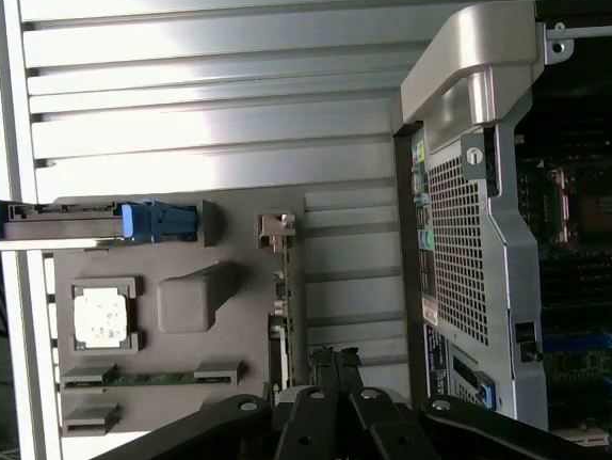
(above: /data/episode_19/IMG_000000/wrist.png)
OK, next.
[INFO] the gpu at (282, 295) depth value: 29 cm.
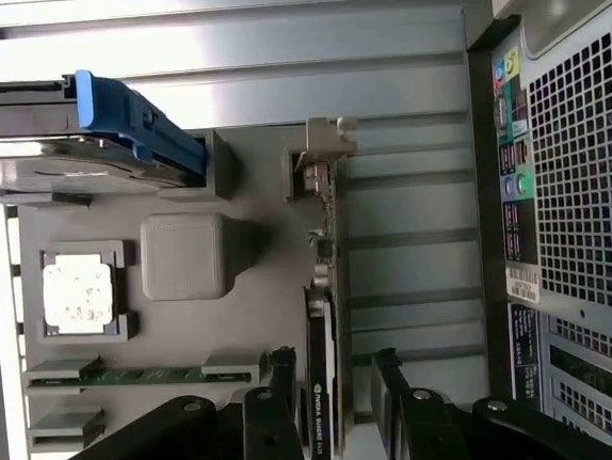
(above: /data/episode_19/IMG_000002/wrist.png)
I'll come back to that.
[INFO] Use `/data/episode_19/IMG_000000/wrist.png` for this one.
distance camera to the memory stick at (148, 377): 35 cm.
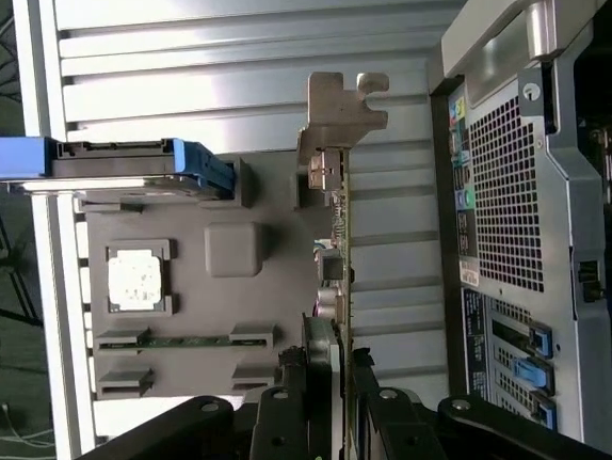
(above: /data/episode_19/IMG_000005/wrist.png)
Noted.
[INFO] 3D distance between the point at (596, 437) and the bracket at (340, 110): 20 cm.
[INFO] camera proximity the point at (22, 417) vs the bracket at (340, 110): The bracket at (340, 110).
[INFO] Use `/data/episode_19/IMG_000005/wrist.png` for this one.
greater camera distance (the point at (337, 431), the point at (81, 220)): The point at (81, 220).
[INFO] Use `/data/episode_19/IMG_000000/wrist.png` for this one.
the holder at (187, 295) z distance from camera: 22 cm.
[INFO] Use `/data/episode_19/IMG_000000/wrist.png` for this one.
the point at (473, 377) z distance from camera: 30 cm.
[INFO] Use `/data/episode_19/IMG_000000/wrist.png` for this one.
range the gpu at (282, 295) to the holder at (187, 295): 8 cm.
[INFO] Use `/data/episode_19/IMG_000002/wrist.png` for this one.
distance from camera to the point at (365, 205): 28 cm.
